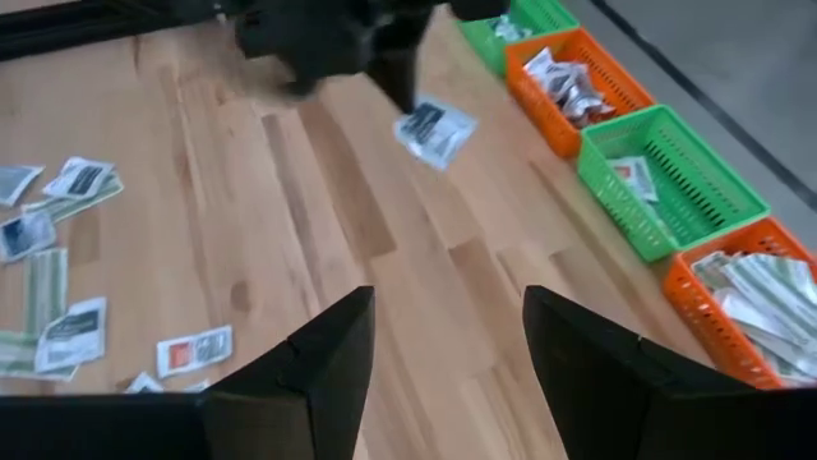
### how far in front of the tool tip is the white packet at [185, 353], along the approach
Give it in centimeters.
19.5 centimeters

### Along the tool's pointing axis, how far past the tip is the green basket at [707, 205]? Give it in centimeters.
30.9 centimeters

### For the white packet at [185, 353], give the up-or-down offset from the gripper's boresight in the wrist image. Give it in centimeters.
down by 16.6 centimeters

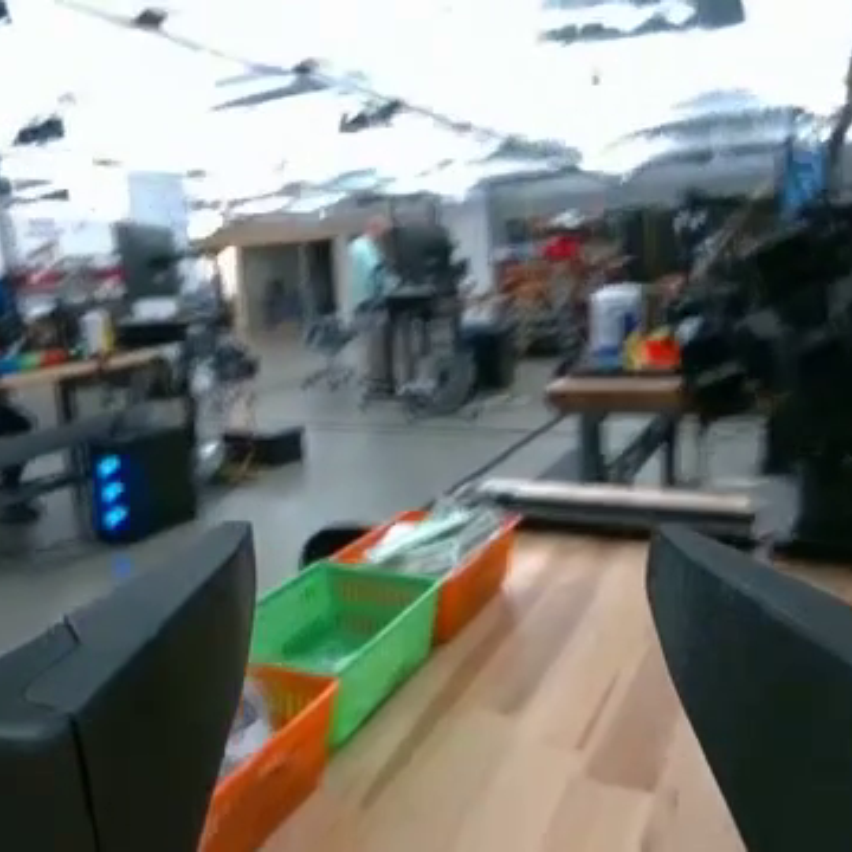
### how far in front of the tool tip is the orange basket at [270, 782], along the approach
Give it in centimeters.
20.5 centimeters

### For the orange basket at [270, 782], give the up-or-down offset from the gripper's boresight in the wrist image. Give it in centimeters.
down by 24.1 centimeters

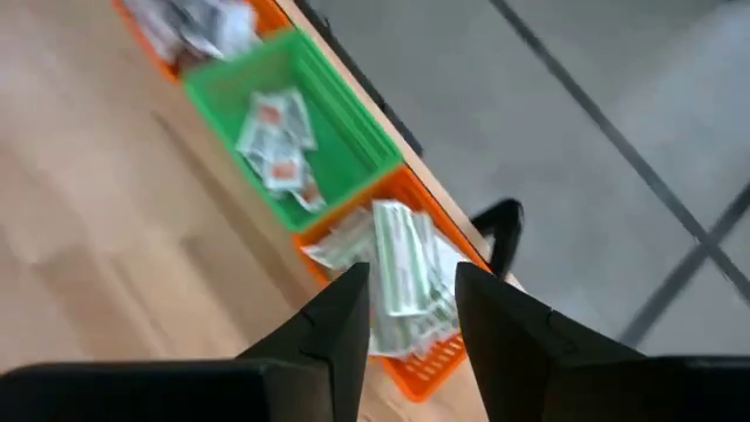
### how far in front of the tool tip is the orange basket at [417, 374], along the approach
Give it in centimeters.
12.1 centimeters

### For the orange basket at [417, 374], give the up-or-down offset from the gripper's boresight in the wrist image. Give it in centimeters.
down by 15.3 centimeters

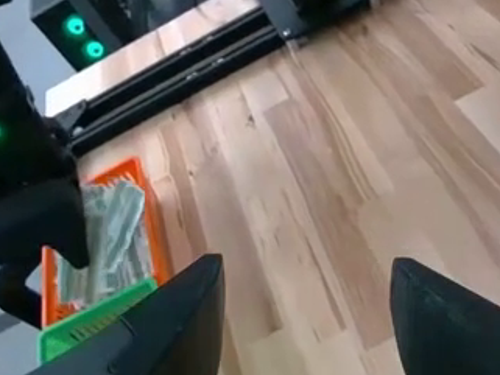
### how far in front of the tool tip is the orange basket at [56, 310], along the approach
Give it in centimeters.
27.8 centimeters

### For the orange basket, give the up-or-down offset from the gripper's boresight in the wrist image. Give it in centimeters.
down by 18.5 centimeters

